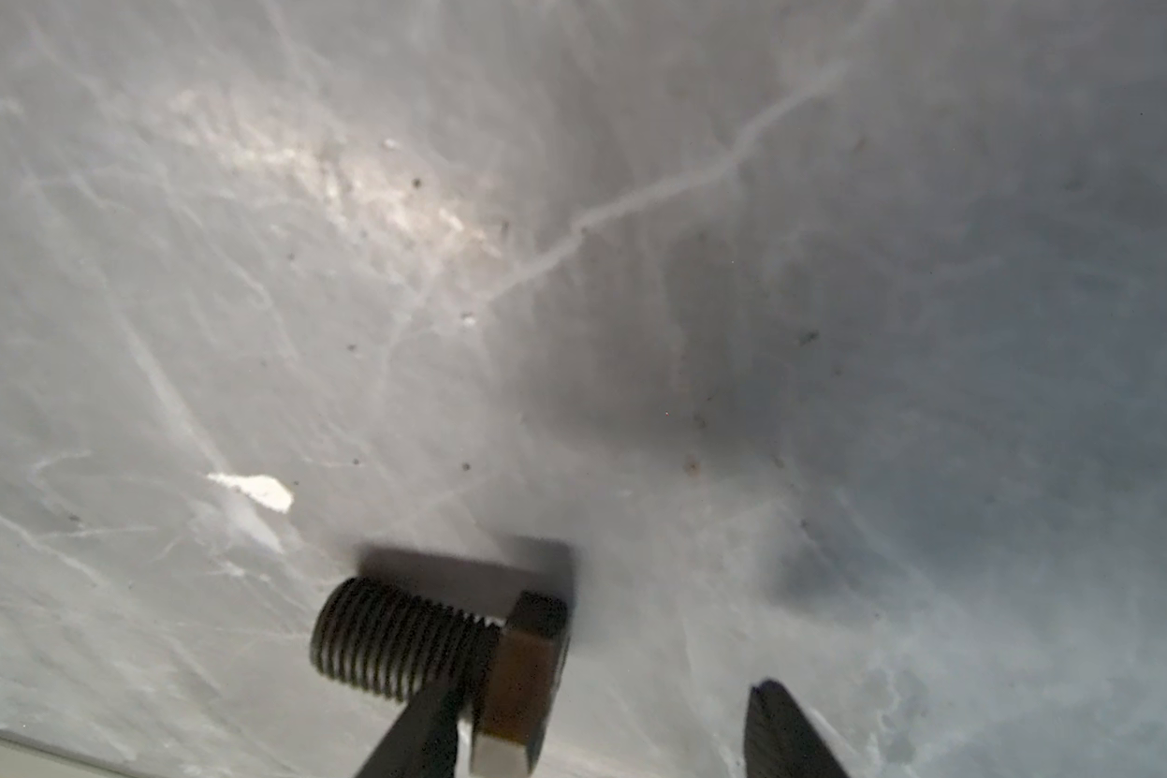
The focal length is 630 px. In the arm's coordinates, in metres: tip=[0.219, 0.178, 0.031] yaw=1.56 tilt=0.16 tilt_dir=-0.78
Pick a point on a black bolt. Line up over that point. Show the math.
Black bolt: pixel (441, 656)
Where the gripper would land: (605, 601)
Error right in the image ≈ -0.024 m
Error up in the image ≈ 0.003 m
Image right, in the arm's axes = (cos(yaw), sin(yaw)) = (cos(1.56), sin(1.56)) = (0.011, 1.000)
Image up, in the arm's axes = (-sin(yaw), cos(yaw)) = (-1.000, 0.011)
Move = error right · image right + error up · image up = -0.024 · (0.011, 1.000) + 0.003 · (-1.000, 0.011) = (-0.003, -0.024) m
Target = tip + move = (0.219, 0.178) + (-0.003, -0.024) = (0.216, 0.154) m
Distance to move = √((-0.003)² + (-0.024)²) = 0.024 m
Already lined up (within 0.02 m)? 0.024 ≥ 0.02, so no
